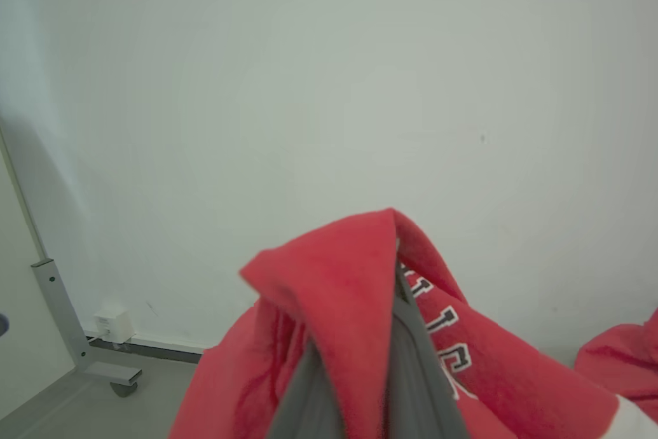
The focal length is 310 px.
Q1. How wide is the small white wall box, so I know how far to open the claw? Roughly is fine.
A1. 95 millimeters

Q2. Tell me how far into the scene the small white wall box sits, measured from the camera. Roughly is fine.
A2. 868 millimeters

